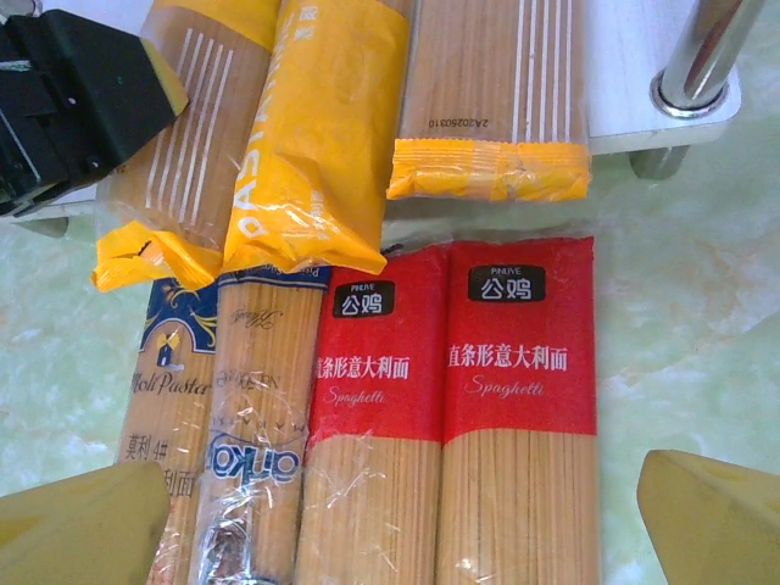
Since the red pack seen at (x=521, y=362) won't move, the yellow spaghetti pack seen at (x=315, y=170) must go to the right in the image to meet it.
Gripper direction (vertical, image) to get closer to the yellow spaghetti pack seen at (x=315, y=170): up.
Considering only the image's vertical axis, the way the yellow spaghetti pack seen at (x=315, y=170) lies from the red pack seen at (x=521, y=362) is up.
